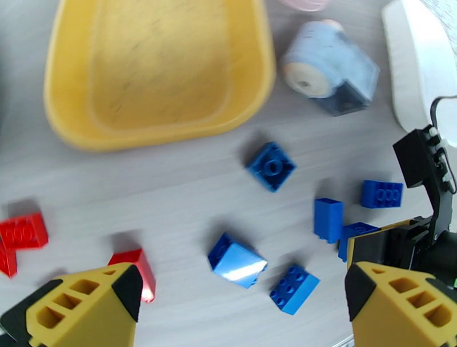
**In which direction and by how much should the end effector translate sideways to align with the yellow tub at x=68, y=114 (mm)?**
Should be 124 mm to the left.

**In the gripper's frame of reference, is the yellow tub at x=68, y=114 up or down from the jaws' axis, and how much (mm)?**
Move 56 mm up.

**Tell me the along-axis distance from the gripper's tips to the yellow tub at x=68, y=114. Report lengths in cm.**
About 8.4 cm.

